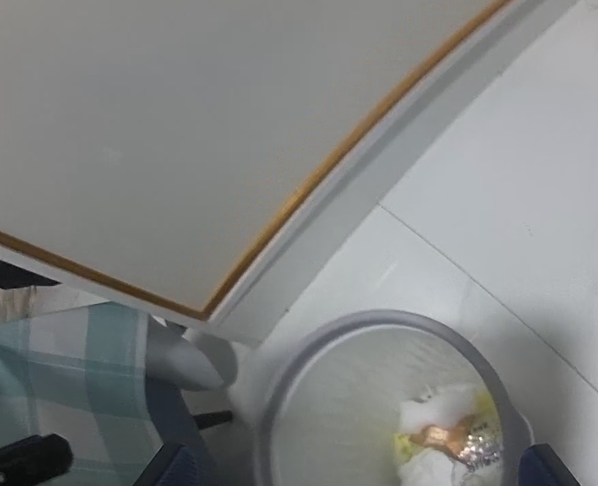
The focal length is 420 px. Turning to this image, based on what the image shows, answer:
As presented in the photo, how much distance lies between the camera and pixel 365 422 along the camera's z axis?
0.38 meters

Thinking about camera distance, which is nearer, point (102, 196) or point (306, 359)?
point (306, 359)

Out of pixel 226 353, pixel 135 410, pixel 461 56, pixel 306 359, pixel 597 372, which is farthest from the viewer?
pixel 226 353

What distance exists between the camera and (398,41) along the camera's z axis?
0.46 metres

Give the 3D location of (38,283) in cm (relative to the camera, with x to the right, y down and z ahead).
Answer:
(-41.8, 4.1, 57.5)

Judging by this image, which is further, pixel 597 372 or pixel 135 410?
pixel 135 410

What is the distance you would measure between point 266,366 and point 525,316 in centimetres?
37.7

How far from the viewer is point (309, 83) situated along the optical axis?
0.45 metres

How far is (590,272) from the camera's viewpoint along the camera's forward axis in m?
0.38

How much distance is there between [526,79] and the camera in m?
0.53

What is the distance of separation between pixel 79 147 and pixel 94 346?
0.23 meters

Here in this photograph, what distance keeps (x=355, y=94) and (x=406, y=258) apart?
221 mm

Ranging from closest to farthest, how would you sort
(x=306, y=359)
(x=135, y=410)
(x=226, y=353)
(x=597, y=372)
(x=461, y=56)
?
(x=306, y=359), (x=597, y=372), (x=135, y=410), (x=461, y=56), (x=226, y=353)

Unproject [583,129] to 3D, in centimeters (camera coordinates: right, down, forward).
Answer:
(36.3, -17.2, 45.0)

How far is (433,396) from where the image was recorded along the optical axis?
407 millimetres

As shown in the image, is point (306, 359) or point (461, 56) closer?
point (306, 359)

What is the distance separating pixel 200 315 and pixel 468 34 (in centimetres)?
52.5

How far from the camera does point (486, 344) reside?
0.42m

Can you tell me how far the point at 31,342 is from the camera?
0.40 metres

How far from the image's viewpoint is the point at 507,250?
454mm

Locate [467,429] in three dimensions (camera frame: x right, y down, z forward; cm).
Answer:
(17.1, 18.8, 37.1)

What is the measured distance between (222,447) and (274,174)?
16.74 inches

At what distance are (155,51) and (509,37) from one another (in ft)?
1.61
